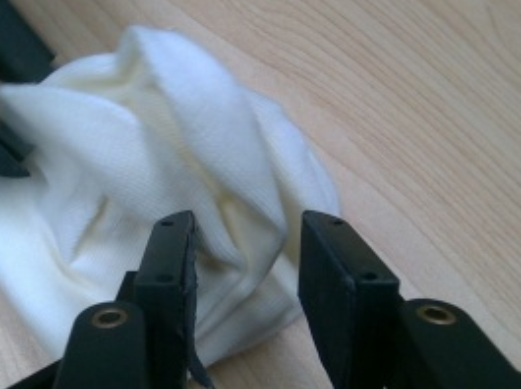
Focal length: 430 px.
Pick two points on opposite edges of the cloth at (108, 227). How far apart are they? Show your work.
Real span ≈ 7.7 cm
Opposite edges: (5, 291), (286, 118)
Span in pixels = √((286 - 5)² + (291 - 118)²) = 330 px
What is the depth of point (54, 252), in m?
0.10
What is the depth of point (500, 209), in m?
0.14
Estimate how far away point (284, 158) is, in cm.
9.6
